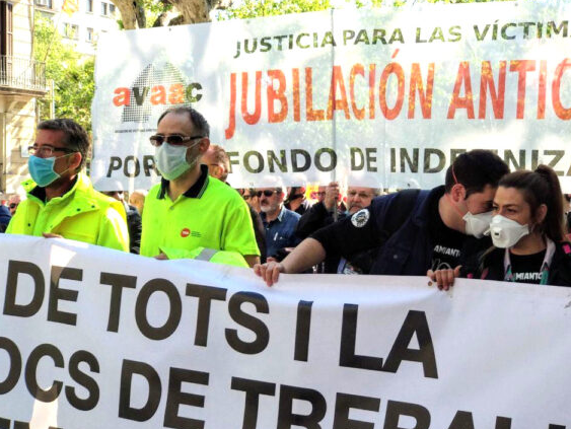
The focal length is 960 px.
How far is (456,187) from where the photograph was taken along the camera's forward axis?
3718 mm

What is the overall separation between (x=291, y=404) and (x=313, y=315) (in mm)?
343

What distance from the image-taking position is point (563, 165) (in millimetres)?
5935

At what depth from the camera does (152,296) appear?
3923 mm

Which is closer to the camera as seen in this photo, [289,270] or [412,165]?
[289,270]

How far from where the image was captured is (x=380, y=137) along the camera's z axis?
6.39m

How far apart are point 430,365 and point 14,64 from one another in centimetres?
3560

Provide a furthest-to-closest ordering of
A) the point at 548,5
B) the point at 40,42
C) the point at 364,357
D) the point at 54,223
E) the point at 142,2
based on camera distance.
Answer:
the point at 40,42
the point at 142,2
the point at 548,5
the point at 54,223
the point at 364,357

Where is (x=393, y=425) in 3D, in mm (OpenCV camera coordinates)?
(386, 758, 3422)

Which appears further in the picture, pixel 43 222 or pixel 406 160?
pixel 406 160

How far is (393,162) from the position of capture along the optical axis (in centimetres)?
635

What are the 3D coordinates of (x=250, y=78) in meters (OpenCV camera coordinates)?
(-0.25, -0.96, 6.84)

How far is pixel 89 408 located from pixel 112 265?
590 mm

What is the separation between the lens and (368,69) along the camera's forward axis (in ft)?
21.3

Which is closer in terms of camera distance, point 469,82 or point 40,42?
point 469,82

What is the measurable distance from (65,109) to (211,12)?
149 ft

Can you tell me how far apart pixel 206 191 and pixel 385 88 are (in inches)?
99.0

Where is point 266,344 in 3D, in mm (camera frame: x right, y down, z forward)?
(-74, 499, 3687)

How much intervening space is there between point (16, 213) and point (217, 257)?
3.62 ft

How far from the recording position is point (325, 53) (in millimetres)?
6630

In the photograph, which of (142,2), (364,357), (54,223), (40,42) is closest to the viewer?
(364,357)

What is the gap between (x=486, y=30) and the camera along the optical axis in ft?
20.5

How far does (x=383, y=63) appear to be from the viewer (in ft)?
21.1
